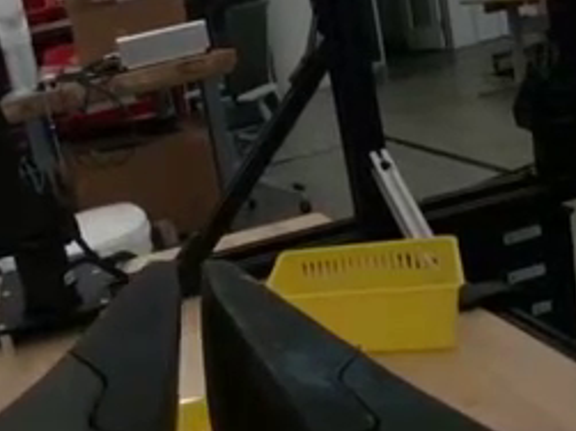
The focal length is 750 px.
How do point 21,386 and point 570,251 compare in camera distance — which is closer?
point 21,386

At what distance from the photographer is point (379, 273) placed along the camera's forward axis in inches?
26.55

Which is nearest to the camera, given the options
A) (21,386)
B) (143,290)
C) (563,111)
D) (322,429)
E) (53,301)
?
(322,429)

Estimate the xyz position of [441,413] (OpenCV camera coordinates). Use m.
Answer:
(0.013, 0.017, 0.069)

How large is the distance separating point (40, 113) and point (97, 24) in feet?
1.621

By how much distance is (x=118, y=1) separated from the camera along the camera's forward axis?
2.368 m

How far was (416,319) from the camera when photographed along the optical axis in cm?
62.2

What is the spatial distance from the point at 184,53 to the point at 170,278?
223.1 cm

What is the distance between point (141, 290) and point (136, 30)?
7.947 feet

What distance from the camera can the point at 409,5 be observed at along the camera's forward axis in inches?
195.06

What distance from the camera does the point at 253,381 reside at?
0.267 ft

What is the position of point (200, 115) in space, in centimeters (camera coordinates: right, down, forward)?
(-31.7, -35.8, 264.7)

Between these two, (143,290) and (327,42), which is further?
(327,42)

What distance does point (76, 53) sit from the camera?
234.0cm

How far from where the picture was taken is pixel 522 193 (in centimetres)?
89.5

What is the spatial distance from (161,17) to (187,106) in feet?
1.230

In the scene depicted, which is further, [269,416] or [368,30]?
[368,30]

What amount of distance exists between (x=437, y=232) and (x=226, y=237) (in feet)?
0.786

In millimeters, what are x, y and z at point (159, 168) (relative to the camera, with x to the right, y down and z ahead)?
(-447, -162, 2541)

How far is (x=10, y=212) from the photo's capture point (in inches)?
27.63

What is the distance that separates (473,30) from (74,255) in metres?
4.769

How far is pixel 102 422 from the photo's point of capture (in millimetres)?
59

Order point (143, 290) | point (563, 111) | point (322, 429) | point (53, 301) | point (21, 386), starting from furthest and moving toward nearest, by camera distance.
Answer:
point (563, 111)
point (53, 301)
point (21, 386)
point (143, 290)
point (322, 429)
